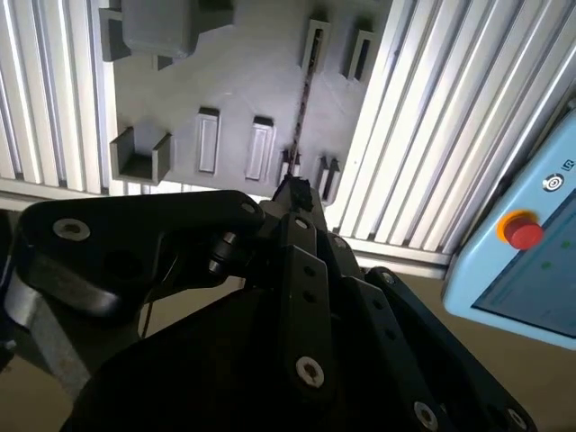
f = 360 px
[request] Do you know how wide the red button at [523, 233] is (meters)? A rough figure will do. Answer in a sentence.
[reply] The width of the red button at [523, 233] is 0.03 meters.
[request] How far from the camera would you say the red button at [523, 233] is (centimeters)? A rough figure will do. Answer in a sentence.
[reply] The red button at [523, 233] is at a depth of 32 centimeters.
